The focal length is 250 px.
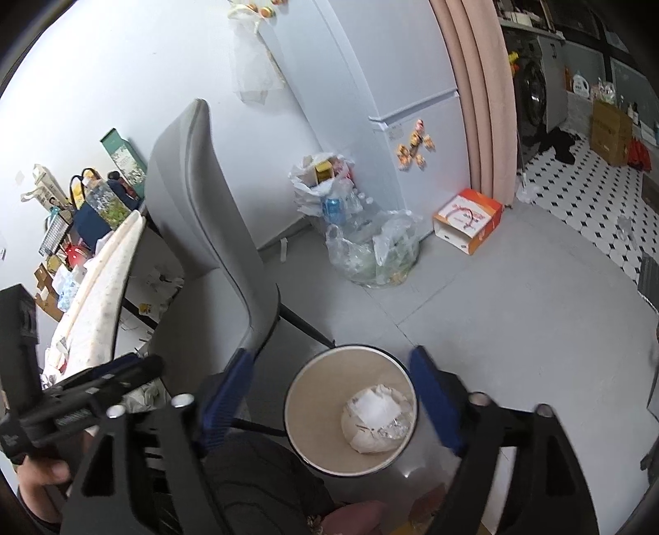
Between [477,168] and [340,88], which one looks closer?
[340,88]

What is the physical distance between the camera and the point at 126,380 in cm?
11.4

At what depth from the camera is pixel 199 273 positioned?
76.7 cm

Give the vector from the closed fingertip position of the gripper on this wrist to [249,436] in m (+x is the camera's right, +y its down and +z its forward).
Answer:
(-0.144, 0.239, 0.247)

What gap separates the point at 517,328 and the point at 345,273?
2.266 ft

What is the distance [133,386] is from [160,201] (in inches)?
26.78

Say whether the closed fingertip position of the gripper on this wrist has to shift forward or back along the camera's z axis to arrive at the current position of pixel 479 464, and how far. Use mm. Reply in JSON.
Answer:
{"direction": "back", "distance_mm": 83}

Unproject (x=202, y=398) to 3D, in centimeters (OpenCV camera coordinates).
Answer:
(-4.3, 3.9, 7.1)

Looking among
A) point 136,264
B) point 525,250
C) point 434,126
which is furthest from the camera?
point 136,264

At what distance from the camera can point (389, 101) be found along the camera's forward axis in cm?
60.0

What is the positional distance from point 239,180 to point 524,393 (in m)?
1.414

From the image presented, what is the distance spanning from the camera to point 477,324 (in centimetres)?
75.8

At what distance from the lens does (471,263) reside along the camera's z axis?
0.893 metres

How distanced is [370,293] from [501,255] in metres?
0.575

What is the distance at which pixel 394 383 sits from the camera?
509 mm

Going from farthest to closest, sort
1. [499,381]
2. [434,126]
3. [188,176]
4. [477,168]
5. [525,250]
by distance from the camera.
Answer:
[477,168]
[525,250]
[434,126]
[499,381]
[188,176]

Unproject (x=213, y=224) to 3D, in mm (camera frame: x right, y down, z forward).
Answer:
(-200, -101, 399)

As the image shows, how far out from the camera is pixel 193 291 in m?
0.729

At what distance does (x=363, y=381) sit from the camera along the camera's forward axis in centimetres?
56.3

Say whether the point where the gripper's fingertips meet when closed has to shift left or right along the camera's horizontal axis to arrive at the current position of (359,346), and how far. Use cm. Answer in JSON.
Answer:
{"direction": "right", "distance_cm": 5.1}

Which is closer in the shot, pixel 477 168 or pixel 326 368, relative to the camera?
pixel 326 368

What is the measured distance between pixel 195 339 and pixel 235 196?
0.767 metres

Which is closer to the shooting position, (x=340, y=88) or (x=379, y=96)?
(x=379, y=96)

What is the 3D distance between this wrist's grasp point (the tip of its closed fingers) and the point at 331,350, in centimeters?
33.8

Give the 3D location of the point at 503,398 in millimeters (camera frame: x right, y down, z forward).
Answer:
(537, 357, 582)

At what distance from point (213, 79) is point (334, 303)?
1115 millimetres

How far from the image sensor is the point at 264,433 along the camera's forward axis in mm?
703
